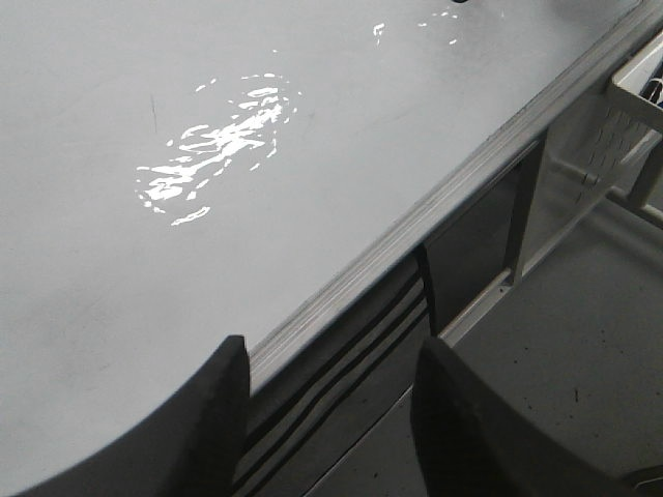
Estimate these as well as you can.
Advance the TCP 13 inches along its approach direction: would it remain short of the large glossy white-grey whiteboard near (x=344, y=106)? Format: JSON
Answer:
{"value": false}
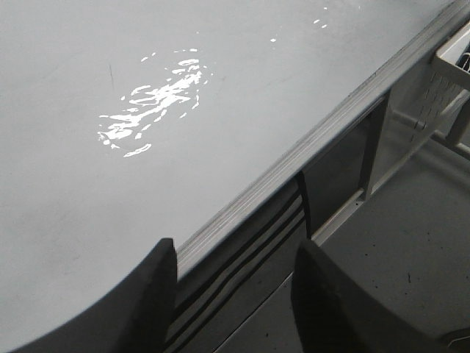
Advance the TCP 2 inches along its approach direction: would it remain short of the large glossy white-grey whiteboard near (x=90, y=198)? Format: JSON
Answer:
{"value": true}
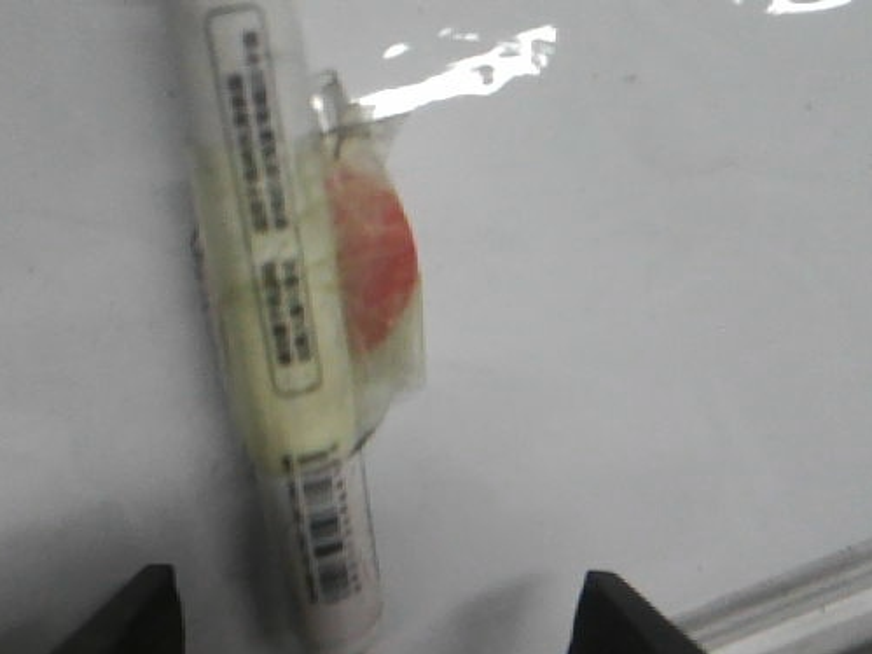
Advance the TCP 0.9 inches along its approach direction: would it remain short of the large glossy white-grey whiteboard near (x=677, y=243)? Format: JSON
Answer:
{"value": true}
